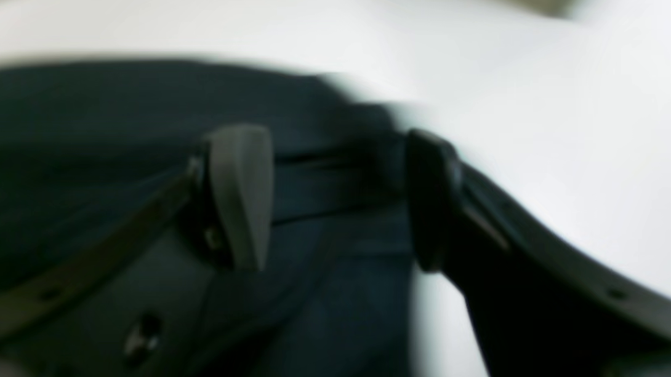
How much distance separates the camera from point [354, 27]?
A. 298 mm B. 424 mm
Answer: A. 298 mm
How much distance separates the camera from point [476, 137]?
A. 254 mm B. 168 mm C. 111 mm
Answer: A. 254 mm
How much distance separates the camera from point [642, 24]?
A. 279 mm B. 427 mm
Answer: A. 279 mm
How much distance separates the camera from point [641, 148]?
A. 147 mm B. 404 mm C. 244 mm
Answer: C. 244 mm
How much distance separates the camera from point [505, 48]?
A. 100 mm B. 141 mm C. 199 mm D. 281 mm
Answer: D. 281 mm
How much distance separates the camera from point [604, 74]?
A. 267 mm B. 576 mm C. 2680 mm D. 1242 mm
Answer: A. 267 mm
